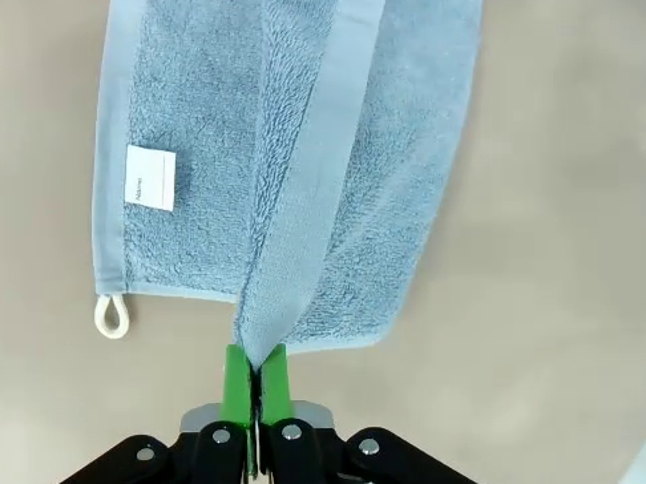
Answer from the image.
[request] Width of the white label near 149,177 please.
[reply] 2.9 cm
[request] Estimate how far from the lens the white label near 149,177 is.
[reply] 25.7 cm
